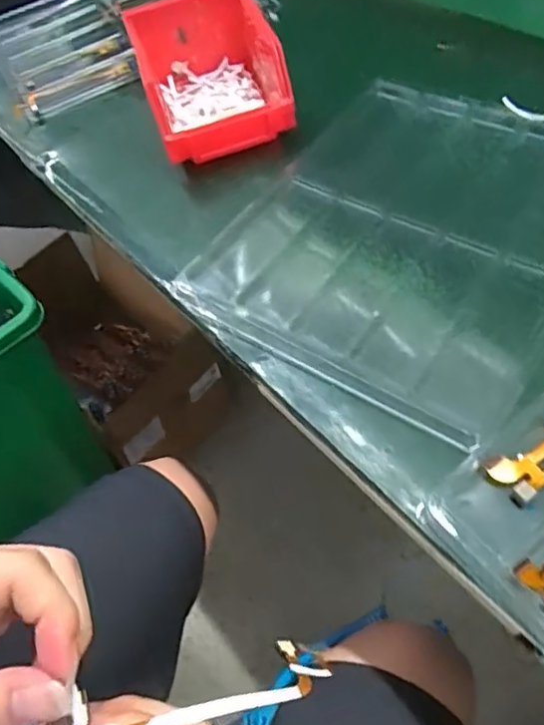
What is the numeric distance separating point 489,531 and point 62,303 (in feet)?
3.670

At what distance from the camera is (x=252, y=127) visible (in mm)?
469

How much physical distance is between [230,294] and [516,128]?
0.269 meters

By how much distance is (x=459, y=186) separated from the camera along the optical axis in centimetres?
43.7

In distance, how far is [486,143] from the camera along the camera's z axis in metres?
0.463

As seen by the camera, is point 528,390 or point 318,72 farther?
point 318,72

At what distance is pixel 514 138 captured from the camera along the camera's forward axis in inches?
18.09

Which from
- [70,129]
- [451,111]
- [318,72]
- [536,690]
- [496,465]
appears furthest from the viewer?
[536,690]

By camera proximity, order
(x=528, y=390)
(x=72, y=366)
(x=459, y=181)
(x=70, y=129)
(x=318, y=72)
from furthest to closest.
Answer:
(x=72, y=366) → (x=318, y=72) → (x=70, y=129) → (x=459, y=181) → (x=528, y=390)

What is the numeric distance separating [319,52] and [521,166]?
1.036ft

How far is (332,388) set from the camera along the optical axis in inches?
13.80

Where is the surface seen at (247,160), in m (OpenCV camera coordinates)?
(-0.019, -0.163, 0.483)

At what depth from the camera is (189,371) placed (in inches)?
40.57

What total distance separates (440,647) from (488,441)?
0.892ft

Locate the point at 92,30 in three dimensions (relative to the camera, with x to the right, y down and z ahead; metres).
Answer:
(-0.203, -0.375, 0.676)

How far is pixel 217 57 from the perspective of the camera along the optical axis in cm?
56.0

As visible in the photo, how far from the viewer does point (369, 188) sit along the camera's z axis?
0.445 metres

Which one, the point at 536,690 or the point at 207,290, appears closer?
the point at 207,290

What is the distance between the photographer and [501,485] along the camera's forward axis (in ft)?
0.991

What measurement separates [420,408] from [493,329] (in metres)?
0.073

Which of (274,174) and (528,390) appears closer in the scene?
(528,390)

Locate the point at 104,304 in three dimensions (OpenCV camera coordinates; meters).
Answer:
(-0.349, -0.121, 1.254)

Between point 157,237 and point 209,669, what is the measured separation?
0.685 m
